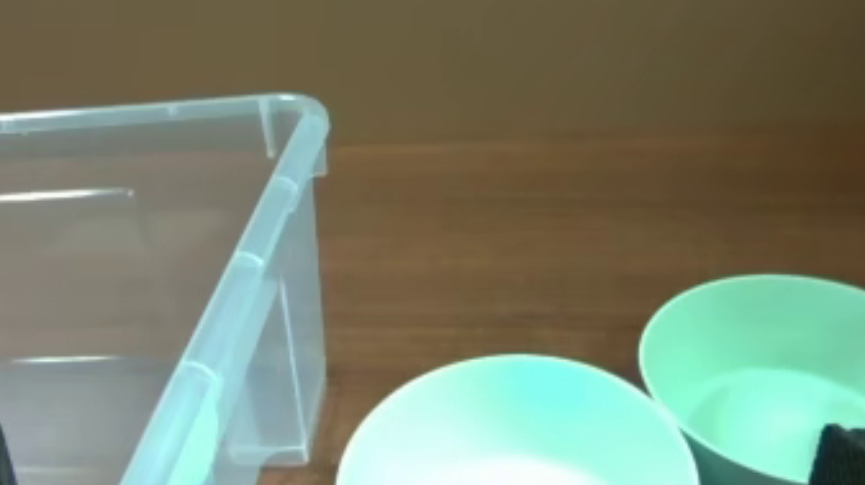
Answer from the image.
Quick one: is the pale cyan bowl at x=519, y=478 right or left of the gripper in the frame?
Right.

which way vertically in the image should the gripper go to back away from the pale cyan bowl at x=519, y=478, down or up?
Up.

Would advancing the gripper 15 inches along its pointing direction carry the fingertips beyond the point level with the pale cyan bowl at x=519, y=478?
Yes.

